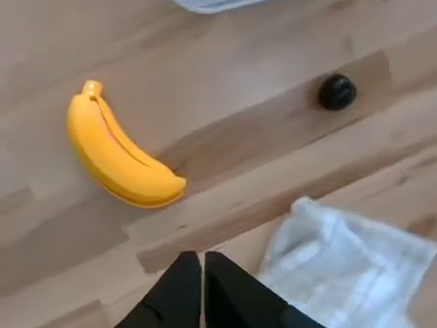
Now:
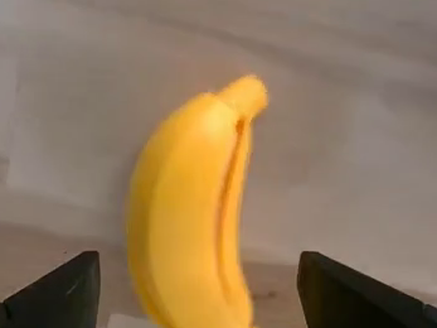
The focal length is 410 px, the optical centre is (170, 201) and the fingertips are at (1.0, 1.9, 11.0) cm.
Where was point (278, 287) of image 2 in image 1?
[183, 155]
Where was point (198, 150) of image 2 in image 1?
[86, 122]
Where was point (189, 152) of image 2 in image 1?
[83, 126]
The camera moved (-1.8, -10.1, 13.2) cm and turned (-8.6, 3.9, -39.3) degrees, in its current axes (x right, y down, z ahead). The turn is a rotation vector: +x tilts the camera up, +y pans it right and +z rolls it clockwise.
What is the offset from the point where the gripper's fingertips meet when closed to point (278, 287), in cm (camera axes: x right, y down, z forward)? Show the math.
Same point in image 1: (183, 155)
Lens distortion: small
Corrected for the turn = (183, 155) rotated by (8.6, -3.9, 39.3) degrees = (205, 106)
Parallax in y = 106 - 287 = -181 px
Pixels from centre = 106 - 201 = -95 px
Depth = (focal length * move down - pixels from centre * move ahead) / parallax = (410 * (-10.1) - (-95) * 13.2) / (-181) = (-4141 - (-1254)) / (-181) = -2887 / (-181) = 16.0 cm
Right of the camera = (x - centre x) * depth / focal length = (278 - 170) * 16.0 / 410 = 4.2 cm
Down from the camera = (y - centre y) * depth / focal length = (287 - 201) * 16.0 / 410 = 3.4 cm
From the fingertips = (right, down, depth) - fingertips = (4.2, 3.4, 16.0) - (1.0, 1.9, 11.0) = (3.2, 1.5, 5.0) cm
Between the fingers? no
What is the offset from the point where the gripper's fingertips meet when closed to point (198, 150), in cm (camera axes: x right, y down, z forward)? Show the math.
Same point in image 1: (86, 122)
Lens distortion: small
Corrected for the turn = (86, 122) rotated by (8.6, -3.9, 39.3) degrees = (149, 11)
Parallax in y = 11 - 150 = -139 px
Pixels from centre = 11 - 201 = -190 px
Depth = (focal length * move down - pixels from centre * move ahead) / parallax = (410 * (-10.1) - (-190) * 13.2) / (-139) = (-4141 - (-2508)) / (-139) = -1633 / (-139) = 11.7 cm
Right of the camera = (x - centre x) * depth / focal length = (198 - 170) * 11.7 / 410 = 0.8 cm
Down from the camera = (y - centre y) * depth / focal length = (150 - 201) * 11.7 / 410 = -1.5 cm
From the fingertips = (right, down, depth) - fingertips = (0.8, -1.5, 11.7) - (1.0, 1.9, 11.0) = (-0.2, -3.4, 0.7) cm
Between the fingers? no
